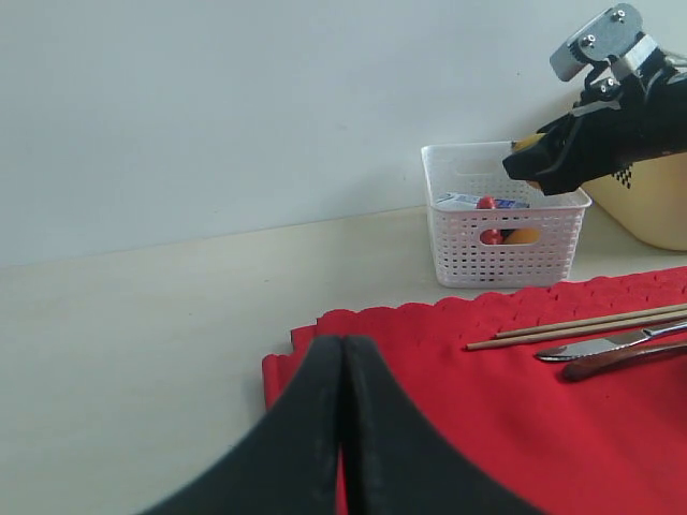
pixel (127,132)-pixel (465,185) closer to camera	Pixel (127,132).
pixel (87,53)-pixel (248,408) closer to camera	Pixel (248,408).
Distance (pixel (127,132), pixel (366,306))	0.352m.
depth reading for pixel (366,306)	0.540m.
depth separation pixel (20,64) to pixel (220,218)	0.132m.
pixel (248,408) ↔ pixel (20,64) distance	0.447m.
